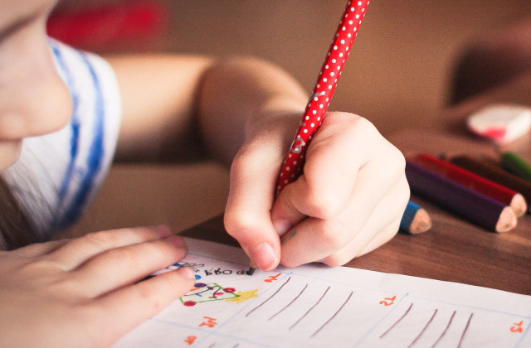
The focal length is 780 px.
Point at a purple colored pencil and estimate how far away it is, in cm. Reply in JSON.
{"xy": [460, 199], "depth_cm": 31.9}
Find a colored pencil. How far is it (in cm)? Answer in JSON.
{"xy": [473, 181], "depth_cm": 32.5}
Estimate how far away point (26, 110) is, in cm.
25.3
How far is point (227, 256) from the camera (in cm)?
28.8
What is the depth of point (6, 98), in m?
0.249
